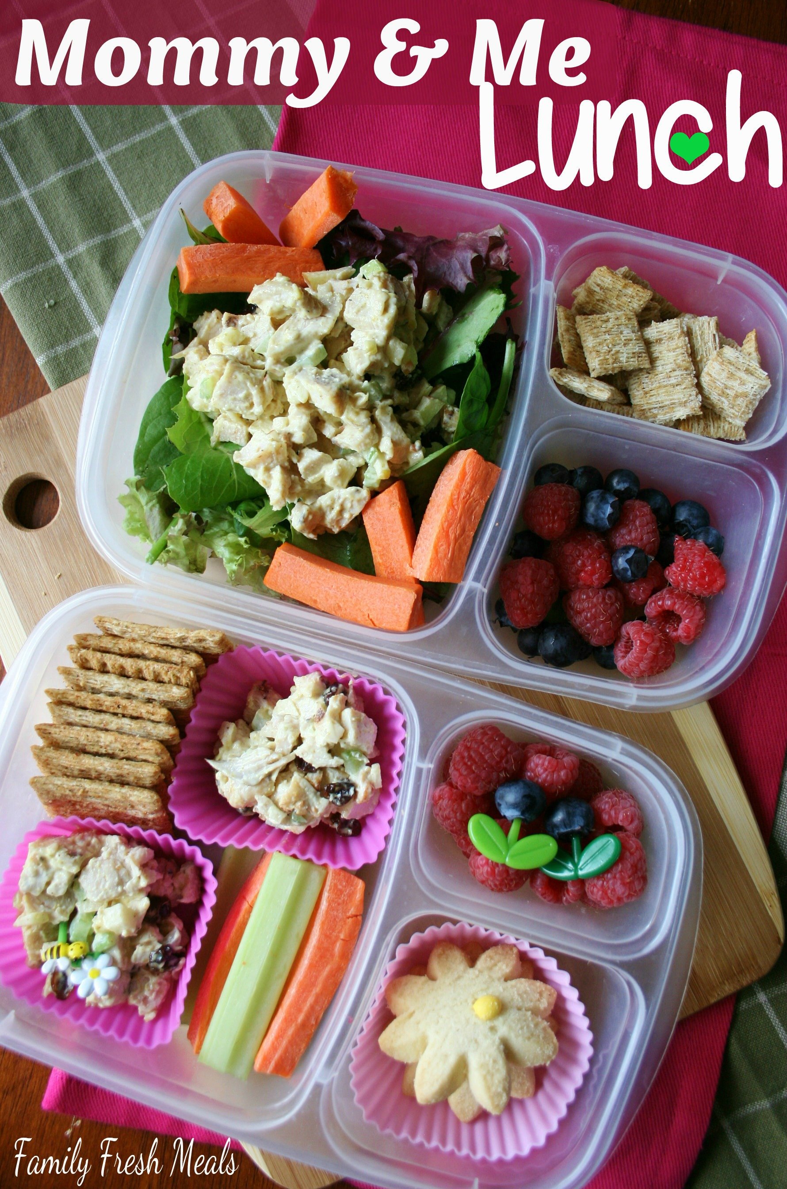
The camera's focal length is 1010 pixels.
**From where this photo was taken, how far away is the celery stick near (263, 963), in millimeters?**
349 mm

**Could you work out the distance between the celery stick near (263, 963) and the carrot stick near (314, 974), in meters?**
0.018 m

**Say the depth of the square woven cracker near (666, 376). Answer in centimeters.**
36.8 cm

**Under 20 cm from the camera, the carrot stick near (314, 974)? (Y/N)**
N

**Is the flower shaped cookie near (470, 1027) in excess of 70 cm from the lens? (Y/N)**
N

